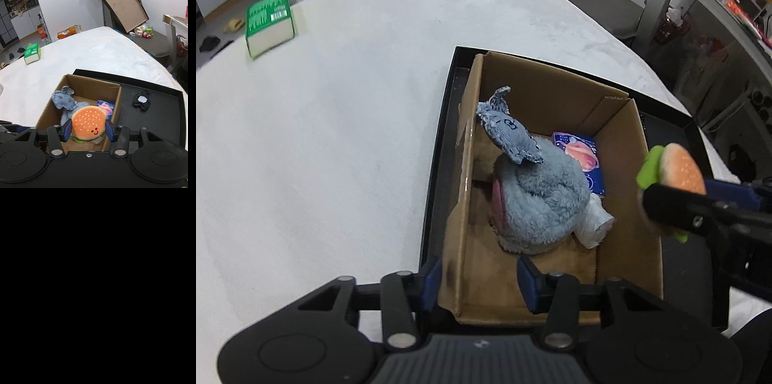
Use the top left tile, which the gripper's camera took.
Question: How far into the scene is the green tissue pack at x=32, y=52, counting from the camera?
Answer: about 0.530 meters

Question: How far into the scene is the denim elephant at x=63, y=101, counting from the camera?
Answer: about 0.241 meters

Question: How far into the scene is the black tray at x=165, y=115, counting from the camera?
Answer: about 0.287 meters

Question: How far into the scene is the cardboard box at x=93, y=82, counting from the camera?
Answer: about 0.272 meters

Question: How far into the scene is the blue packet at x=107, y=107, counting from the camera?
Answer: about 0.294 meters

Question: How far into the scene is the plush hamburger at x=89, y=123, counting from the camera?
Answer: about 0.128 meters

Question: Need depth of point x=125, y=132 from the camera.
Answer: about 0.083 meters

